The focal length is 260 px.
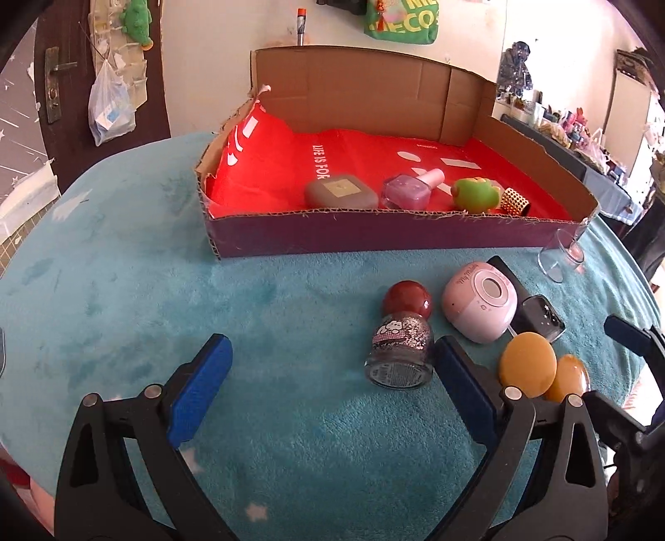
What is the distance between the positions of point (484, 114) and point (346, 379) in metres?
0.435

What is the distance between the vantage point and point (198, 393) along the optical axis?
76mm

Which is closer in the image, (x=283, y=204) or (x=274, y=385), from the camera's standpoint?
(x=274, y=385)

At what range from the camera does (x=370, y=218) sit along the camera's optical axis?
140 mm

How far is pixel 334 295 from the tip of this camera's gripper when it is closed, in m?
0.024

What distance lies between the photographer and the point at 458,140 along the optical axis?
0.360 metres

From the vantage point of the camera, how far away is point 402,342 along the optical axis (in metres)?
0.102

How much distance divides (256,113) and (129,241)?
214mm

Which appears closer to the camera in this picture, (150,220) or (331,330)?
(331,330)

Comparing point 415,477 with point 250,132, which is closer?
point 415,477

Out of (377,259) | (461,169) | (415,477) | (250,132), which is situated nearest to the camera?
(415,477)

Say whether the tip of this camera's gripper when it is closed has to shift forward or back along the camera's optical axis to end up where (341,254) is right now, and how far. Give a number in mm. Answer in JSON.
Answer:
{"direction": "forward", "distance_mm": 40}

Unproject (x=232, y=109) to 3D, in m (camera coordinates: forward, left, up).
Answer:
(1.047, 0.490, 0.781)

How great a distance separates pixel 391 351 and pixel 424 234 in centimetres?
8.9

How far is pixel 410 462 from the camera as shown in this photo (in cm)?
8.3

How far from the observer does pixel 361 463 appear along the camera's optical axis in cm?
8.3

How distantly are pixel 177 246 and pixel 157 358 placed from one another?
0.297ft

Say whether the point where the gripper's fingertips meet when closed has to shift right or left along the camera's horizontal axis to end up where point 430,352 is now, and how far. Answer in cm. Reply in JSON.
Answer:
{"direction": "right", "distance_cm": 4.4}

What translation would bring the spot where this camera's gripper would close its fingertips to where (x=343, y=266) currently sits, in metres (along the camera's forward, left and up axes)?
(0.033, -0.009, 0.034)

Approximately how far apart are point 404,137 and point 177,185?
0.329 metres

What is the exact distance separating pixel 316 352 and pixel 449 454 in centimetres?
8.3

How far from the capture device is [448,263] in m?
0.171

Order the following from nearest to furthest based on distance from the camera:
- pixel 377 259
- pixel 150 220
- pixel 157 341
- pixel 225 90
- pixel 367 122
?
pixel 157 341
pixel 377 259
pixel 150 220
pixel 367 122
pixel 225 90

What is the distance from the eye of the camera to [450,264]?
17.1cm

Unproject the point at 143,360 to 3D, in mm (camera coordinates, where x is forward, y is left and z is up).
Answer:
(105, 102, -51)

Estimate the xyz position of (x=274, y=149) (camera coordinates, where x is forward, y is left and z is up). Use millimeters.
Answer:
(253, 60, 125)

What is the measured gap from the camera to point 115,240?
170mm
